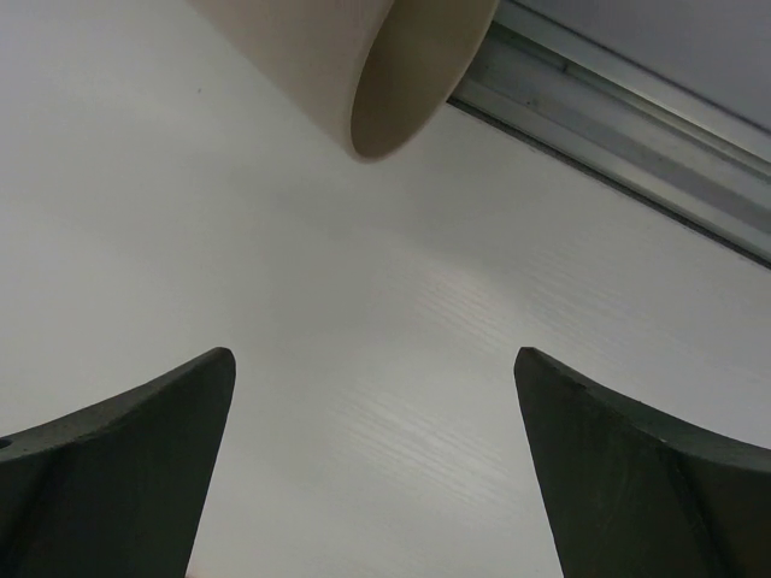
If a spotlight sweeping sideways lit the metal frame bar at (627, 133) first and then the beige cup at (386, 60), which way was it moving, right or left?
Answer: left
Suppose the picture is rotated 270 degrees counterclockwise. Is the metal frame bar at (627, 133) then in the bottom or top half?
Answer: bottom
